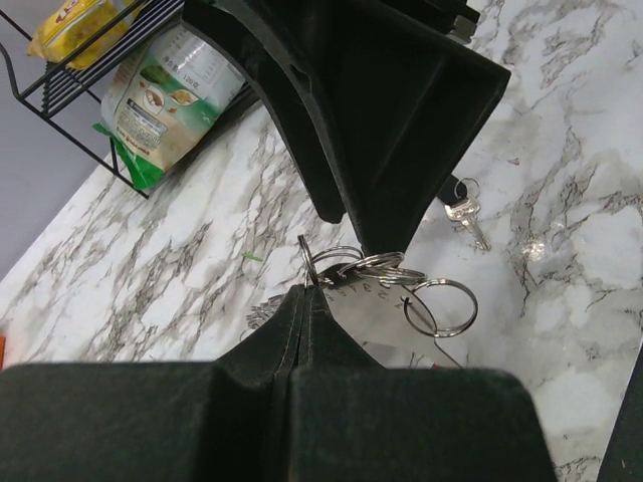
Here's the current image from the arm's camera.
Tell me which of the spot at (539, 450) and the spot at (395, 278) sits nearer to the lens. -> The spot at (539, 450)
From this vantage point, how far off is the spot at (0, 163)? Report lengths in centimetres. -> 54.3 centimetres
What's the straight distance from the spot at (315, 283) over to the spot at (539, 450)? Report lengths in centimetres. -> 12.5 centimetres
Estimate, in the real 3D scene, the distance from the spot at (395, 278) to the spot at (114, 316). Report lengths in centimetres. -> 38.0 centimetres
What's the camera's distance to the spot at (315, 283)? Report lengths in centimetres. -> 15.3 centimetres
please estimate depth for the spot at (114, 316)
Report lengths in centimetres. -> 42.0 centimetres
